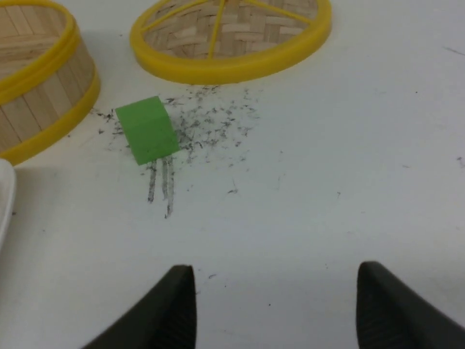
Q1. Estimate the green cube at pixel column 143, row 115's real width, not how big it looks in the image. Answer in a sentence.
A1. I'd estimate 1.4 inches.

